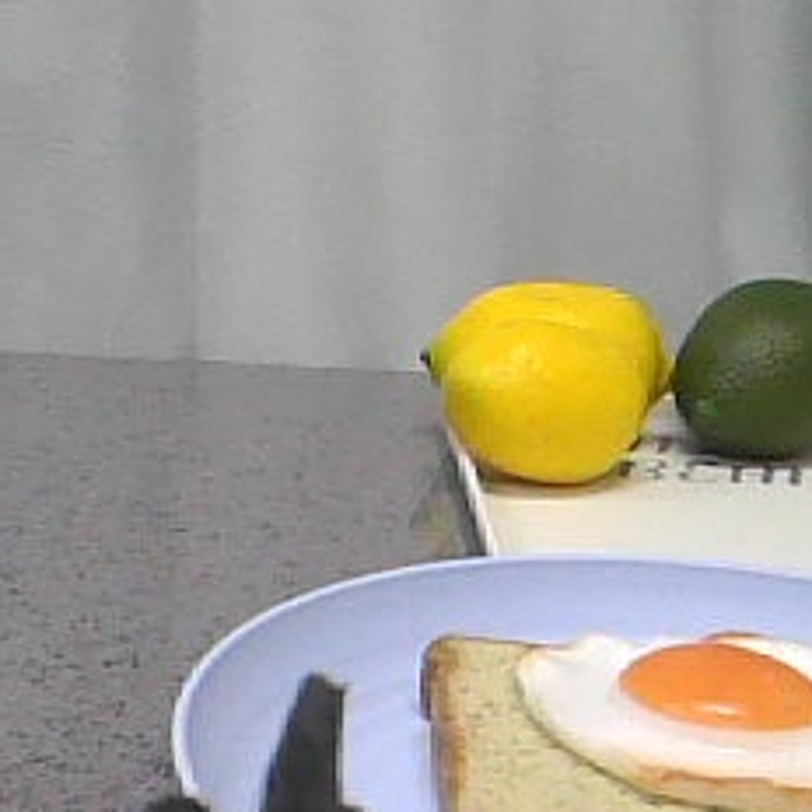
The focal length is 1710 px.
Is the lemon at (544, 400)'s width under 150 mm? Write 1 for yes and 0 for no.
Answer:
1
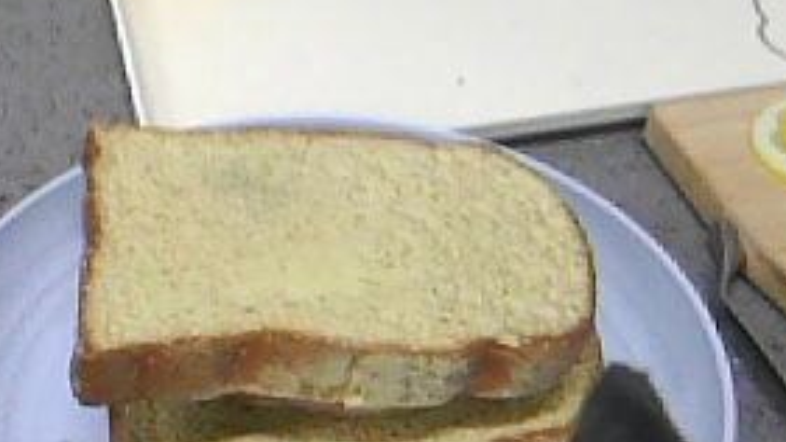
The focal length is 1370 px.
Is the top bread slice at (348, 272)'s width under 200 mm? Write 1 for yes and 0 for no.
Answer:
1
